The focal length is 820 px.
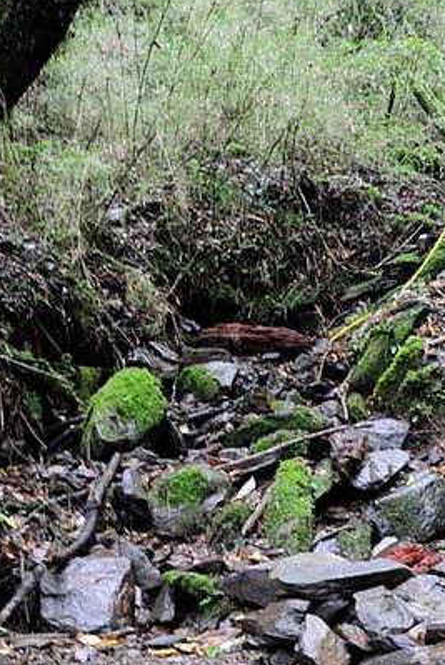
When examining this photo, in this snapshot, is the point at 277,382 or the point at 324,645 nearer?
the point at 324,645

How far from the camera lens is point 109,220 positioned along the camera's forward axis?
725 centimetres

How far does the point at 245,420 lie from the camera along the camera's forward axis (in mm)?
6233

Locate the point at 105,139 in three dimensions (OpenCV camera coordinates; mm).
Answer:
(-1025, -1699, 7366)

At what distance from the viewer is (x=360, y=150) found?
8.75 m

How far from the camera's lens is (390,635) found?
341 cm

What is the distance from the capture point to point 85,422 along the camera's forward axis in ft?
19.1

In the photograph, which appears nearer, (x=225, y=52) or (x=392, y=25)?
(x=225, y=52)

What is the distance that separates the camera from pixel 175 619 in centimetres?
415

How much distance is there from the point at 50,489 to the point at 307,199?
4.48m

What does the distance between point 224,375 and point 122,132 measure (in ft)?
7.64

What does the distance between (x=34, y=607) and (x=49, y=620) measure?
13 cm

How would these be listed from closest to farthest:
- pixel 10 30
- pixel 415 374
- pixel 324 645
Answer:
1. pixel 324 645
2. pixel 10 30
3. pixel 415 374

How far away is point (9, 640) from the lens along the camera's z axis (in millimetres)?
3706

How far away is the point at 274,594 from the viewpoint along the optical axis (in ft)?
12.9

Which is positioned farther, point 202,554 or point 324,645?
point 202,554

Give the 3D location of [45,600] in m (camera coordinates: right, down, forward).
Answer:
(-0.88, 1.33, 4.04)

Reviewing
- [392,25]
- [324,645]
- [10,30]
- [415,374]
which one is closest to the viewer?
[324,645]

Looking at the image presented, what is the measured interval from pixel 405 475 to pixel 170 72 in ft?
14.2

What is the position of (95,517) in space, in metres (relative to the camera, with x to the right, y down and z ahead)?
(-0.73, 1.06, 4.69)

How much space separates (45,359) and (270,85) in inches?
139

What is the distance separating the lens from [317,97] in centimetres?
815

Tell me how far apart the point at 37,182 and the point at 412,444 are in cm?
349
